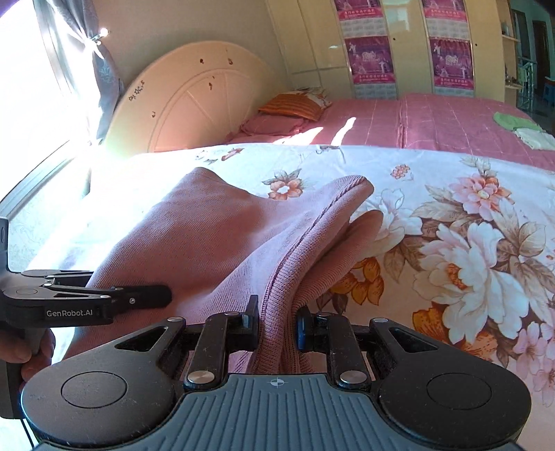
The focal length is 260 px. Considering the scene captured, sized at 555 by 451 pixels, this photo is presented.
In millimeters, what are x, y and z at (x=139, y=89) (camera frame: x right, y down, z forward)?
(-591, -649, 864)

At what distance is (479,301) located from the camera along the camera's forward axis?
16.1 cm

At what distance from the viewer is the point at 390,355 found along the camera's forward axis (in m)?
0.065

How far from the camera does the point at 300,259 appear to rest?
0.412 ft

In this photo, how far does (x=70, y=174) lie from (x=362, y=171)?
0.997m

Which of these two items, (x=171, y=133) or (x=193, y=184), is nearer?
(x=193, y=184)

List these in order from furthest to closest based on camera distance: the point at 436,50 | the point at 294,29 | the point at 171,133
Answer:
the point at 294,29
the point at 436,50
the point at 171,133

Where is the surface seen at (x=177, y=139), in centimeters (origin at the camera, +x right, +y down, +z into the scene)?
(-48.1, -48.6, 111.9)

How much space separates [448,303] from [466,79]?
2.431 m

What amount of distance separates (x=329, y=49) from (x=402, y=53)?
0.658 meters

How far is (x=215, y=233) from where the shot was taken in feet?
0.707

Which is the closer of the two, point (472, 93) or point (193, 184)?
point (193, 184)

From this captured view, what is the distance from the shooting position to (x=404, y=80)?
174.6cm

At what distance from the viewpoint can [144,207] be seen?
1.422 feet

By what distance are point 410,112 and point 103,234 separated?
147.7 centimetres

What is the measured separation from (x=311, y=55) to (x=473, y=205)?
7.690 ft

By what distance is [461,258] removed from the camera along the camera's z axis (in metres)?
0.196

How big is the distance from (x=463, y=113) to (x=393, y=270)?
4.706 ft

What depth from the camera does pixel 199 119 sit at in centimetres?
122.1

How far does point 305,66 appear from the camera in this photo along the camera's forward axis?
201.4 cm

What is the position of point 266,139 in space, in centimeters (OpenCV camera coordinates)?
(-6.0, -53.7, 132.2)

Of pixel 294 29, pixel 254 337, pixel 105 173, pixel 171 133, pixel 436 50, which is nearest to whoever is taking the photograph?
pixel 254 337

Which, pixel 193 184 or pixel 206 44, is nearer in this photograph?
pixel 193 184
